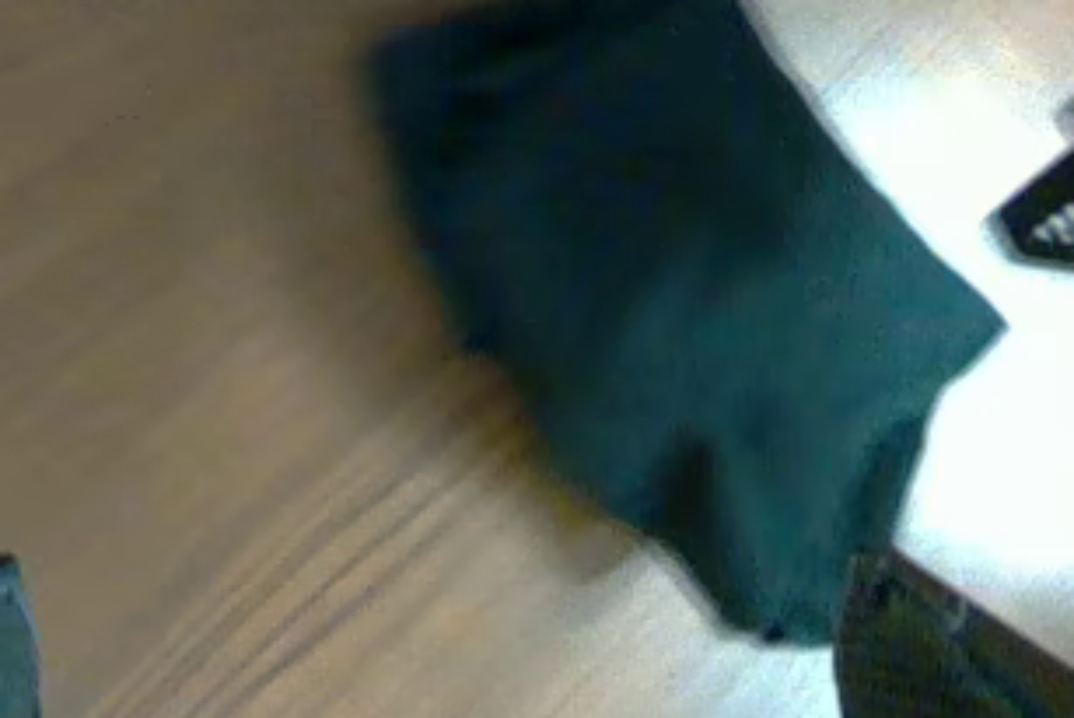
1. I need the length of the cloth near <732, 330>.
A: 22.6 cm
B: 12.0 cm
A
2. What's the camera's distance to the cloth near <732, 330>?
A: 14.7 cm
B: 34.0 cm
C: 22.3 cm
B
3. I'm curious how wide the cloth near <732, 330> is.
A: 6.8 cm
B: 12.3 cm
B
